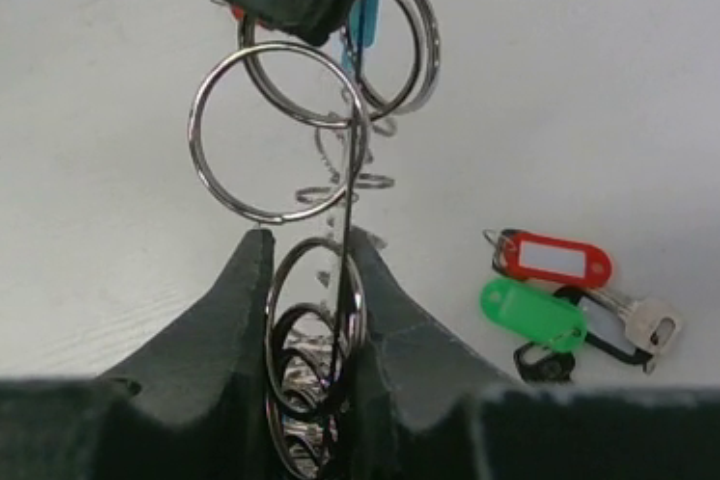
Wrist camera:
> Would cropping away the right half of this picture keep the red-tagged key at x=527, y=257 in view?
No
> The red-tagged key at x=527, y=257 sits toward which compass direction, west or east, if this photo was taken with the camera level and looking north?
East
